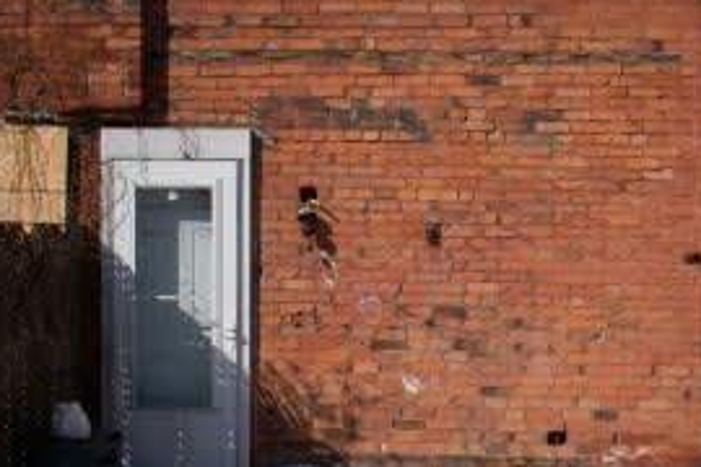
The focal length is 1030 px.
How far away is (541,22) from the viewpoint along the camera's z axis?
7185 mm

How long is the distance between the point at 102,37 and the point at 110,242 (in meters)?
1.42

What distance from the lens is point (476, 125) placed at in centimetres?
719

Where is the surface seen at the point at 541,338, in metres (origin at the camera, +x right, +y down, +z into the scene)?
(1.32, 0.72, 7.00)

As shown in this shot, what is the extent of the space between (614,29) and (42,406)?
14.9ft

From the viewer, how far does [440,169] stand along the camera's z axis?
23.6 feet

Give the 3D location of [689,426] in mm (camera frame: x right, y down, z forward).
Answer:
(2319, 1319, 6811)

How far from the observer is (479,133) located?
7185mm

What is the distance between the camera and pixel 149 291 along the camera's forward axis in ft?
24.7

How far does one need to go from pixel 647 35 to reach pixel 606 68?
366mm

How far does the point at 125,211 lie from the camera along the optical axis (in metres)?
7.53

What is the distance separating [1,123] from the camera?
25.1 ft

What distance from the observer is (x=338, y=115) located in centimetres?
733

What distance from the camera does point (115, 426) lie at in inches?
291

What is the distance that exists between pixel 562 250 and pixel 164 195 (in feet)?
9.27

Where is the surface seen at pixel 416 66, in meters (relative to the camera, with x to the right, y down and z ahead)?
(0.47, -1.15, 7.28)

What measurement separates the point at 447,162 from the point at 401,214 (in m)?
0.48

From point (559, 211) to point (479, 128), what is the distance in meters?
0.80
